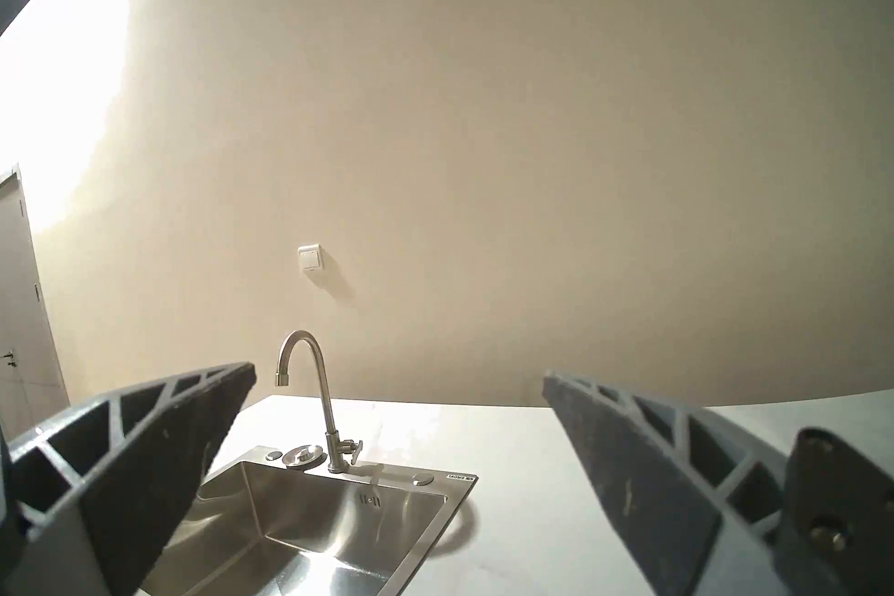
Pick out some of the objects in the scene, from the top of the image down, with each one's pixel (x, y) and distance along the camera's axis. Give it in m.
white wall socket: [309, 257]; 1.396 m
metal faucet: [337, 448]; 0.818 m

